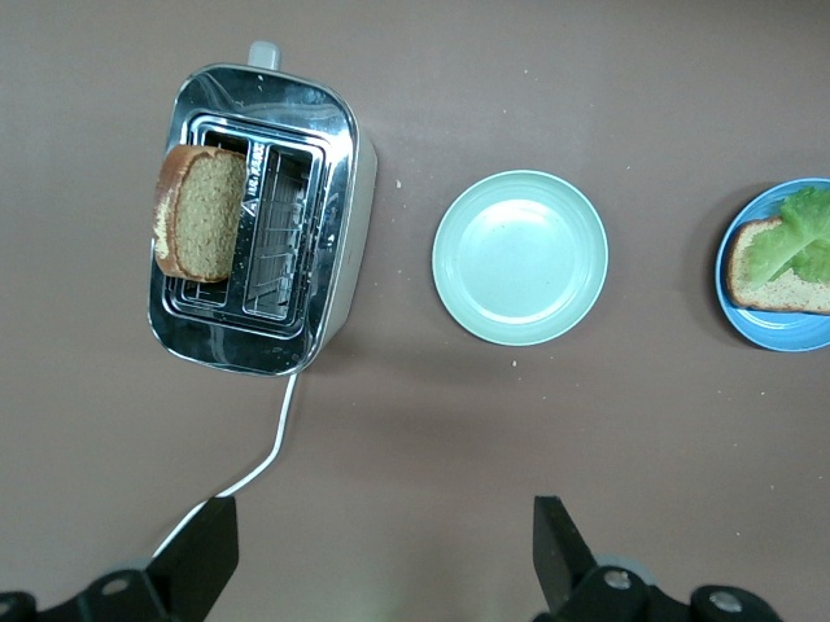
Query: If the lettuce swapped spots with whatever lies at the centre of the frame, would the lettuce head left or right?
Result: Left
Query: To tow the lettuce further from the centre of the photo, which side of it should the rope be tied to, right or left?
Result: Right
